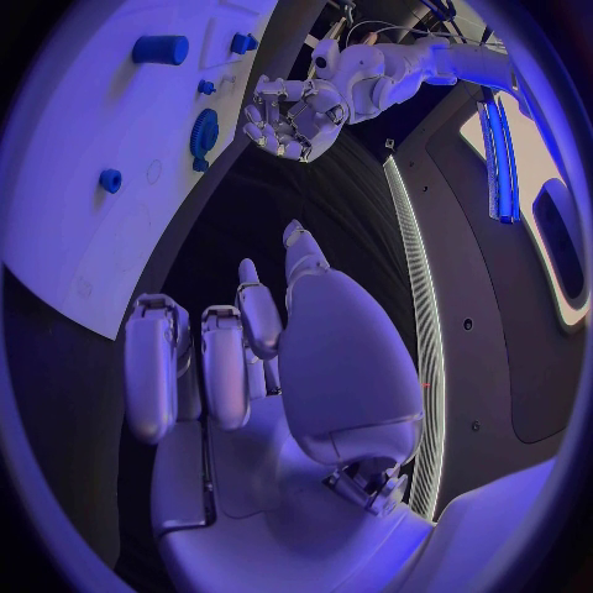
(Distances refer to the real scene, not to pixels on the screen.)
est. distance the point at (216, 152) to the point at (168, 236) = 16.5 cm
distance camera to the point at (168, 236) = 24.0 cm
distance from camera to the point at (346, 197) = 125.5 cm
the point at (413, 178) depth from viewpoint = 180.9 cm
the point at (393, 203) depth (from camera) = 213.2 cm
